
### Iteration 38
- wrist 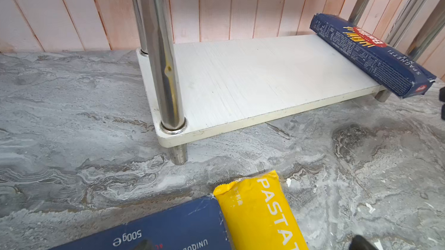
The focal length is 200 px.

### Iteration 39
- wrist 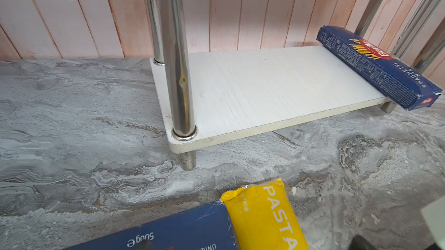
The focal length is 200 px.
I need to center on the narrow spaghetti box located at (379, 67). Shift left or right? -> right
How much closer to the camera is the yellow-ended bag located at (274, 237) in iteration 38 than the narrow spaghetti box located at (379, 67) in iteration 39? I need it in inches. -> 6.8 inches
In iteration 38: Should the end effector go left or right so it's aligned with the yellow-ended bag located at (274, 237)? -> right
